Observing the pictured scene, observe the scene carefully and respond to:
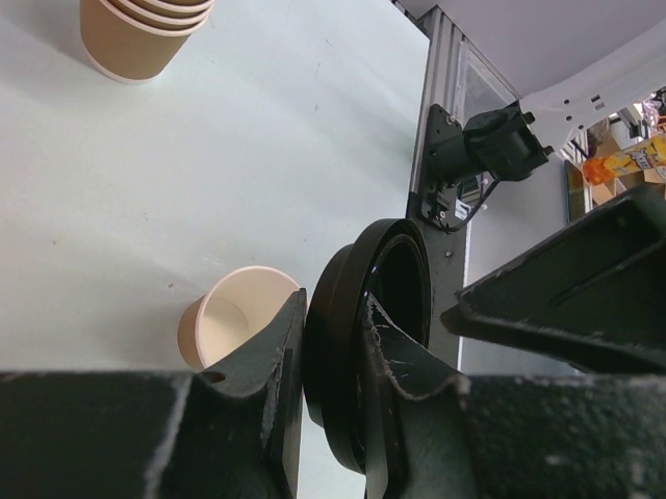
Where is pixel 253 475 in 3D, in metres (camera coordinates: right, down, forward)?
(-0.012, 0.034, 0.061)

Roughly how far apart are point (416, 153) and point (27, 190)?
0.449 meters

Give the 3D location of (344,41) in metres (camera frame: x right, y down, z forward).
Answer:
(0.011, -0.277, 0.530)

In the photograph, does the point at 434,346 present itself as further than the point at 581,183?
No

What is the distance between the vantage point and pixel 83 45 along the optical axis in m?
0.328

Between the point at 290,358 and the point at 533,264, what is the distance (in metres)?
0.129

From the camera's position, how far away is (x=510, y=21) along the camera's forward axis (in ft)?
2.289

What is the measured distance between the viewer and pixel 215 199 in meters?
0.372

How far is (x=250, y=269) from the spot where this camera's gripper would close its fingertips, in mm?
143

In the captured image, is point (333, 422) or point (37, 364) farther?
point (37, 364)

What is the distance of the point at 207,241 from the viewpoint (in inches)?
14.12

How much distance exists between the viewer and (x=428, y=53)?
0.659 meters

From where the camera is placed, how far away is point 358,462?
118 millimetres

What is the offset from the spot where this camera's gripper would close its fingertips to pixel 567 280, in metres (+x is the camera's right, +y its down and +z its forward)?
(0.098, -0.006, 0.019)

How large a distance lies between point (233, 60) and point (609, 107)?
0.399 meters

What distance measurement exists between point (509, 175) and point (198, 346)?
0.416 metres

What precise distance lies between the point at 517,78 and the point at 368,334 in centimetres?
85.3

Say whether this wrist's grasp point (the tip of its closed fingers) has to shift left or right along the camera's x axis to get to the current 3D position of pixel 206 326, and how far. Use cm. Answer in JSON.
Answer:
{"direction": "left", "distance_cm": 10.6}

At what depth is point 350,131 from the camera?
501 millimetres

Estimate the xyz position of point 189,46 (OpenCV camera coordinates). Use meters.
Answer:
(-0.141, -0.199, 0.388)

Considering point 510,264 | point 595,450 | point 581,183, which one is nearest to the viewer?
point 595,450

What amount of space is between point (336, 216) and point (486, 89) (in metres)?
0.474

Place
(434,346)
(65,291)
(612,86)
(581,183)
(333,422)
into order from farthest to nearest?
(581,183), (434,346), (612,86), (65,291), (333,422)

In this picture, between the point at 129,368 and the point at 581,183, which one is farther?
the point at 581,183

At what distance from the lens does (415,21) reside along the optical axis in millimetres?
703

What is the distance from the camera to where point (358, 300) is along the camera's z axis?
11.6cm

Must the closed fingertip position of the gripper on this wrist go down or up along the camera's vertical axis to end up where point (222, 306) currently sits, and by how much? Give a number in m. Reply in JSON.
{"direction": "down", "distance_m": 0.028}
